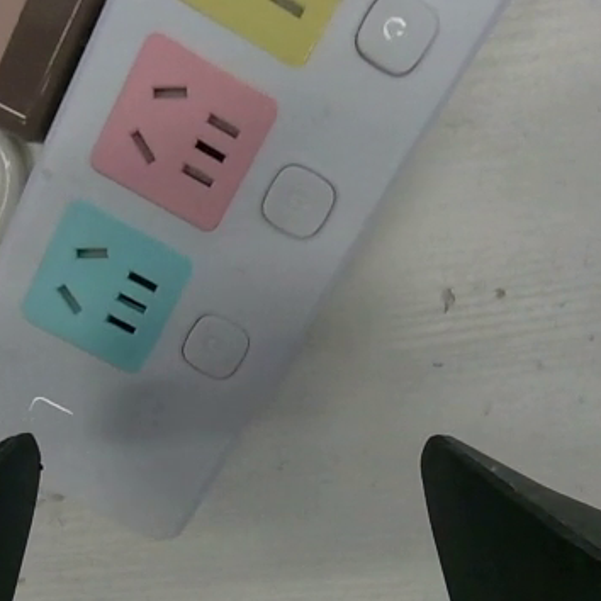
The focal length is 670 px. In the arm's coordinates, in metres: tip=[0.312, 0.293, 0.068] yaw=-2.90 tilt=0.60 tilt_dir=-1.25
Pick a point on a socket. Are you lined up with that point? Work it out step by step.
Socket: at (185, 129)
Spot straight below the gripper: (237, 409)
Offset right in the image ≈ -0.012 m
Offset up in the image ≈ 0.071 m
Image right, in the arm's axes = (cos(yaw), sin(yaw)) = (cos(-2.90), sin(-2.90)) = (-0.971, -0.239)
Image up, in the arm's axes = (-sin(yaw), cos(yaw)) = (0.239, -0.971)
Move = offset right × image right + offset up × image up = -0.012 × (-0.971, -0.239) + 0.071 × (0.239, -0.971) = (0.029, -0.066) m
New position = tip + move = (0.312, 0.293) + (0.029, -0.066) = (0.341, 0.227) m
Length of the move = √(0.029² + (-0.066)²) = 0.072 m
Lined up (within 0.02 m)? 0.072 ≥ 0.02, so no
